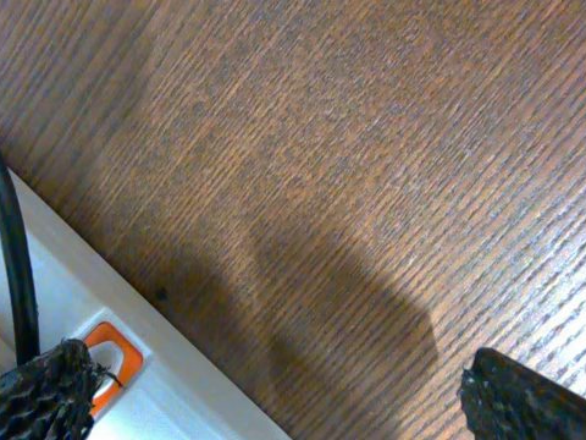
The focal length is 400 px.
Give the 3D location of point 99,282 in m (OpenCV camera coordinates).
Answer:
(-0.054, 0.018, 0.110)

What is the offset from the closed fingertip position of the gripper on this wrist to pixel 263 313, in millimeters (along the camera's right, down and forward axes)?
(-6, -7, 24)

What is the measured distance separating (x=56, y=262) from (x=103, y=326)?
2.2cm

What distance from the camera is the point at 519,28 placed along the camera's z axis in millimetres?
106

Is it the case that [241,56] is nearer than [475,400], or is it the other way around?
[475,400]

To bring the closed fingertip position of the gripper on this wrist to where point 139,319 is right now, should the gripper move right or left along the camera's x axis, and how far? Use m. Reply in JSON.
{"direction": "left", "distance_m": 0.040}

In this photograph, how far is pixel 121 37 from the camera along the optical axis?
0.123m

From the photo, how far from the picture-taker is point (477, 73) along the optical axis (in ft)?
0.353

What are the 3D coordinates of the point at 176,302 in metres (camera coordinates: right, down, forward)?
(-0.036, 0.026, 0.122)

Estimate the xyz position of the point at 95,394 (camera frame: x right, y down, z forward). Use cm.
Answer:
(-5.0, 4.4, 9.9)

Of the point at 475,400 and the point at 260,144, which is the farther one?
the point at 260,144

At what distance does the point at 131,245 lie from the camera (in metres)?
0.123

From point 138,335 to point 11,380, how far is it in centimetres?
3.6

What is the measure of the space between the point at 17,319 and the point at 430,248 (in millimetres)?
102

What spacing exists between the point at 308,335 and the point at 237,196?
4.6 cm

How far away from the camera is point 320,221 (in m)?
0.115

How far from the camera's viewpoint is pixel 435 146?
11.0 centimetres

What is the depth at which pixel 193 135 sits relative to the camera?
0.394ft

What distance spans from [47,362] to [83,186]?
6.5 centimetres

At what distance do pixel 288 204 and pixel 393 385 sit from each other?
60mm

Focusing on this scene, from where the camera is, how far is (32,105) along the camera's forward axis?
127 mm

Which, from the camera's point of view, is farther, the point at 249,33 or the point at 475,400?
the point at 249,33

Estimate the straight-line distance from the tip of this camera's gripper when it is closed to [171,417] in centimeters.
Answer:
3.2

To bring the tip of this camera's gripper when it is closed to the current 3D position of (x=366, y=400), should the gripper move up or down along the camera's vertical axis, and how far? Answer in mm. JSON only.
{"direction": "down", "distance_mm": 18}

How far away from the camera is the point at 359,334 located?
0.377 feet
